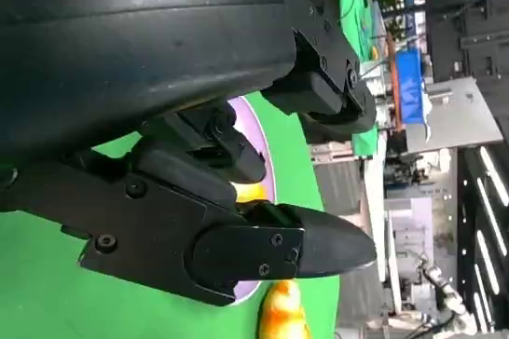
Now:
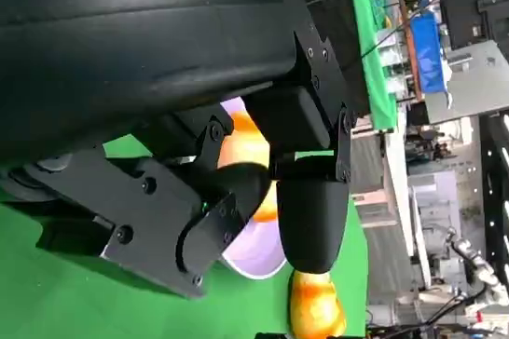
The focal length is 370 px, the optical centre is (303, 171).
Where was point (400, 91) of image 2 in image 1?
[381, 121]
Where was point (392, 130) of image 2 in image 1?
[371, 157]
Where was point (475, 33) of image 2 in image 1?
[457, 68]
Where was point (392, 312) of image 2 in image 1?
[360, 336]
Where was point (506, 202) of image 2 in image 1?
[479, 232]
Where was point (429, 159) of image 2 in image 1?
[407, 184]
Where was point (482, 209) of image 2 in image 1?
[455, 236]
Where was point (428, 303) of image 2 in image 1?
[397, 328]
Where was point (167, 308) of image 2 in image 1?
[140, 329]
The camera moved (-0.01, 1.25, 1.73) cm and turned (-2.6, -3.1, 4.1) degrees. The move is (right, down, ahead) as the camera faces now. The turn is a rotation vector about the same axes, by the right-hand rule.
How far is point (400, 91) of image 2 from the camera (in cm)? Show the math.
Same point in image 1: (381, 121)
Lens distortion: small
With the camera's turn undone = (381, 121) rotated by (2.6, 3.1, -4.1) degrees = (398, 97)
Parallax in y = 97 - 91 = 6 px, too small to triangulate
Depth by eye ≈ 115.3 cm
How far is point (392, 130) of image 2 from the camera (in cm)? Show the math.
Same point in image 1: (371, 157)
Lens distortion: small
With the camera's turn undone = (371, 157) rotated by (2.6, 3.1, -4.1) degrees = (390, 134)
Parallax in y = 134 - 130 = 4 px, too small to triangulate
Depth by eye ≈ 117.4 cm
